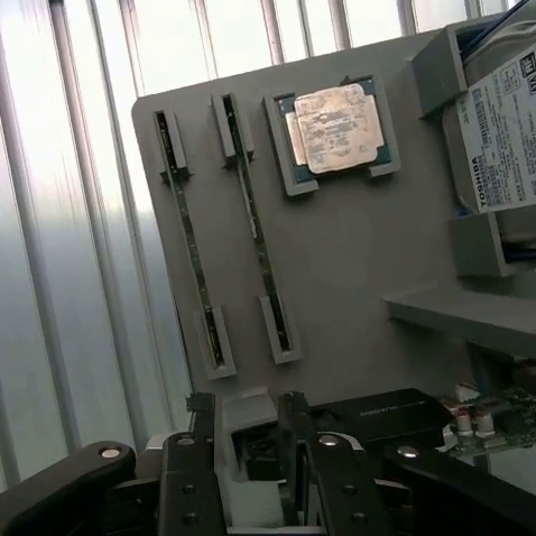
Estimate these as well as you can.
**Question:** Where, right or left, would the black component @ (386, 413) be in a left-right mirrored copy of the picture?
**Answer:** left

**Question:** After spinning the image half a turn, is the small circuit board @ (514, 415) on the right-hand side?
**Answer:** no

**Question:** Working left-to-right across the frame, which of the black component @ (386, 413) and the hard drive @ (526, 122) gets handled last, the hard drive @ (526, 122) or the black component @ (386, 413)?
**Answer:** the hard drive

